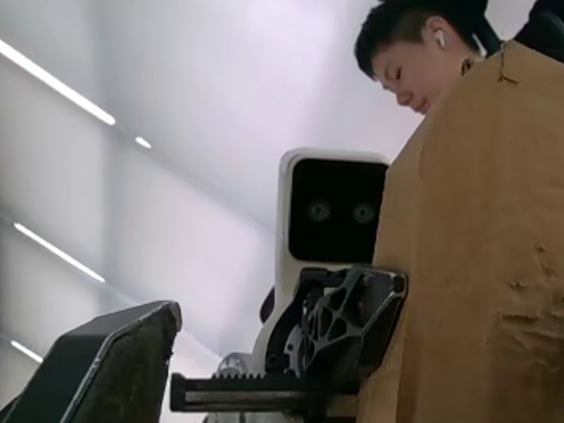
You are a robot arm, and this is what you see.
(1) Depth to point (393,50), please. (Unit: mm) Digits only.
Solution: 1064
(2) closer to camera: point (537,15) or point (275,336)?
Solution: point (275,336)
(3) Which has the larger depth value, point (328,197) or point (548,129)?
Solution: point (328,197)
(4) From where the camera sits, does point (309,377) lie nearer than point (328,209)? True or false?
Solution: True.
(5) How far is point (328,197) away from point (548,129)? (Unit: mm) Digits only.
Solution: 131
(6) Calculate the distance from point (275,336) to point (309,377). (Unit: mm) Digits only.
Solution: 50
